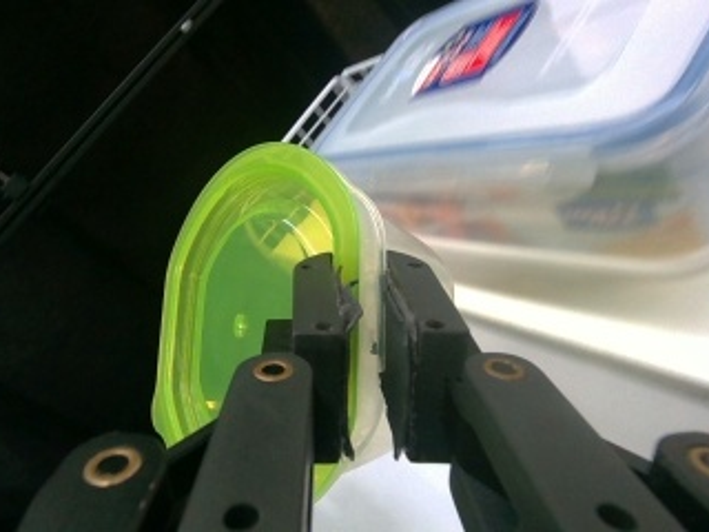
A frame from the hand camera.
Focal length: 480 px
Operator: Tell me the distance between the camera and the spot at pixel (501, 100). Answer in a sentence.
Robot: Its depth is about 6.9 in.
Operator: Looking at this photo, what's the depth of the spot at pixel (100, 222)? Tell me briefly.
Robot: Somewhere near 43.9 in.
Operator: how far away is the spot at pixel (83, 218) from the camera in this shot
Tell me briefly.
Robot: 42.9 in or so.
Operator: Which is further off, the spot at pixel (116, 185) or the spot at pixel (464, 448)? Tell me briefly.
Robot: The spot at pixel (116, 185), I'd say.
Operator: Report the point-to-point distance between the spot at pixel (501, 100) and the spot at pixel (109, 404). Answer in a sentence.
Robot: My estimate is 50.5 in.
